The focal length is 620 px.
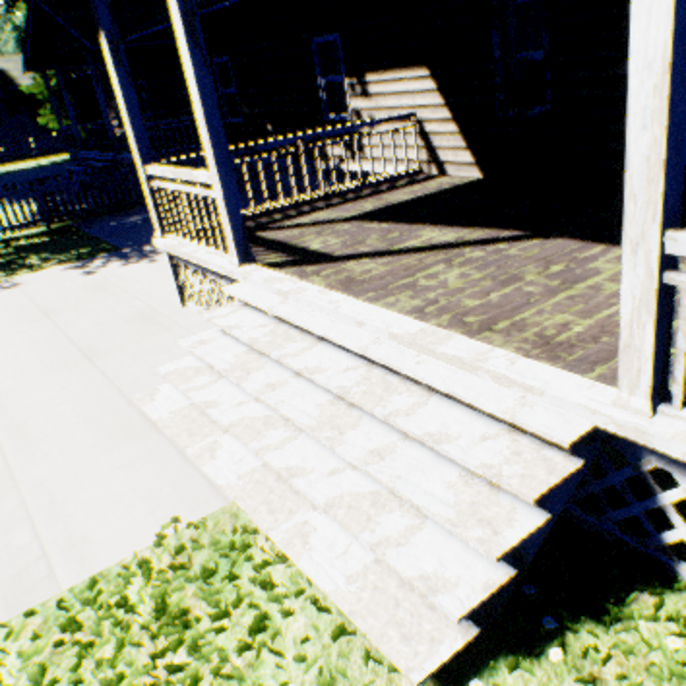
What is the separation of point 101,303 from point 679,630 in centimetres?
945

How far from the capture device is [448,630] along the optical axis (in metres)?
3.27

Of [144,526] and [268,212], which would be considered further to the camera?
[268,212]

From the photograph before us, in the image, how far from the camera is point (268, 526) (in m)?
4.32

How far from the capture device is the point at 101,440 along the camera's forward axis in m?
6.19

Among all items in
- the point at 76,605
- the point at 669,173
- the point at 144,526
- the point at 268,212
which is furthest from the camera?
the point at 268,212

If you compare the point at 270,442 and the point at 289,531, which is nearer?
the point at 289,531

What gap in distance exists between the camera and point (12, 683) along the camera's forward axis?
372 cm

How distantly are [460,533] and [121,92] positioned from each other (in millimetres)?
7474

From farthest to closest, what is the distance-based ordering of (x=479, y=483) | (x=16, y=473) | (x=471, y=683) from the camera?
(x=16, y=473)
(x=479, y=483)
(x=471, y=683)

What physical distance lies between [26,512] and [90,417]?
1.53 meters

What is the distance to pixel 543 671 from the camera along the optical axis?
123 inches

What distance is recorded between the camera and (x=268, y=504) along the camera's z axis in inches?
179

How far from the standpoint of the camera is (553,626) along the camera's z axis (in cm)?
332

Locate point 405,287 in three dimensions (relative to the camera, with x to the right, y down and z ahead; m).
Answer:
(0.62, -0.52, 5.90)

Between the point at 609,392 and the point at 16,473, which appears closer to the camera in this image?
the point at 609,392

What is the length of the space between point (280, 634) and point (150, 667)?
0.74 meters

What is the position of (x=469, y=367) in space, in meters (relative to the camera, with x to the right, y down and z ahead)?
(0.87, 0.17, 4.15)

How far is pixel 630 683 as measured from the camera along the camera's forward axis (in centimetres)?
290

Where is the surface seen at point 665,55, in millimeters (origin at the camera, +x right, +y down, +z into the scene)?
(1360, -1203, 2520)

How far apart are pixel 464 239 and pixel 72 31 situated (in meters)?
19.2

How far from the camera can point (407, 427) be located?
4050 mm

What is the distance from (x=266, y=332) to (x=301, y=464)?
5.81 feet
